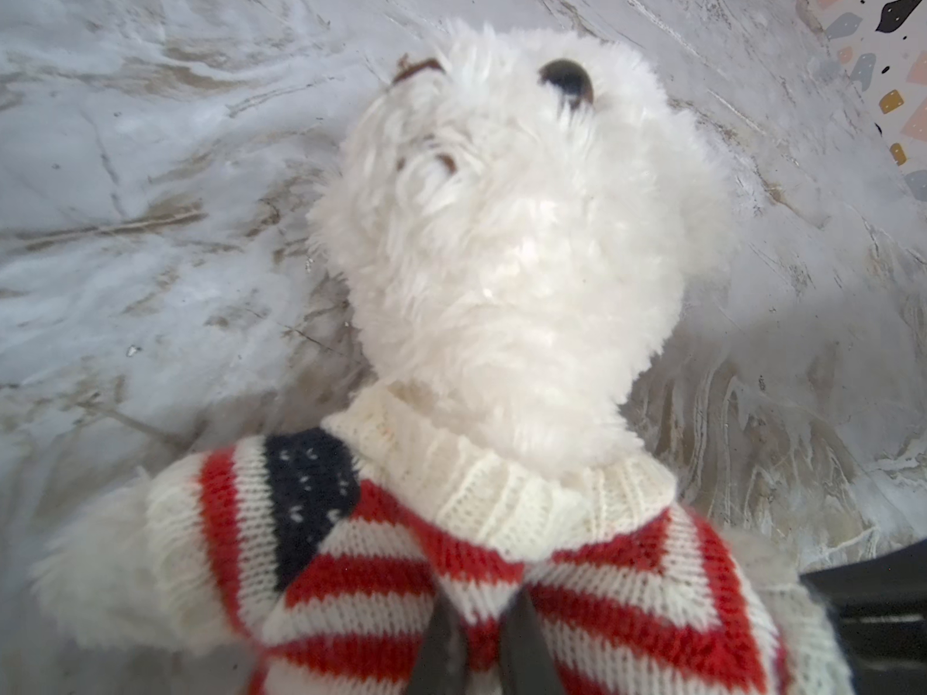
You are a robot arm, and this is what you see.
> If pixels are streamed from the bottom row upward, does the teddy bear arrive before the black bead eye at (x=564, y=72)?
yes
> If you faced the camera, which of your ears, right or left, would be farther from the sweater at (x=314, y=532)?
left
> Pushing the sweater at (x=314, y=532) from its right side in the image, would it travel toward the edge or the middle of the photo?
the edge
